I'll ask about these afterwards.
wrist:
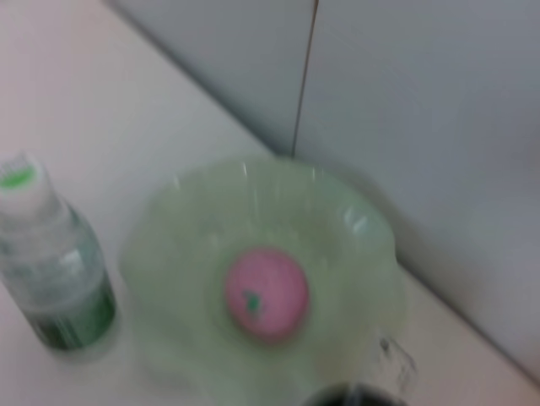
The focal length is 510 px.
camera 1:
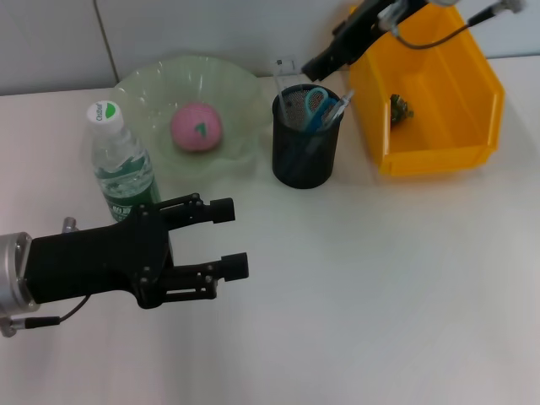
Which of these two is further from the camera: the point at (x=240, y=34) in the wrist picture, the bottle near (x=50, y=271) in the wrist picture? the point at (x=240, y=34) in the wrist picture
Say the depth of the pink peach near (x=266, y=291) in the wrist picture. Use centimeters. 38.0 centimeters
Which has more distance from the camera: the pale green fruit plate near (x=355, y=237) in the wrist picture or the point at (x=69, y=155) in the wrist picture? the point at (x=69, y=155) in the wrist picture
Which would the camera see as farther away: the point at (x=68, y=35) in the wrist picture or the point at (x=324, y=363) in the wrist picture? the point at (x=68, y=35) in the wrist picture
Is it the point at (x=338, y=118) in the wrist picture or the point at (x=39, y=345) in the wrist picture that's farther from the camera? the point at (x=338, y=118) in the wrist picture
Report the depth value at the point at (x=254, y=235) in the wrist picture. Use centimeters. 46.4 centimeters
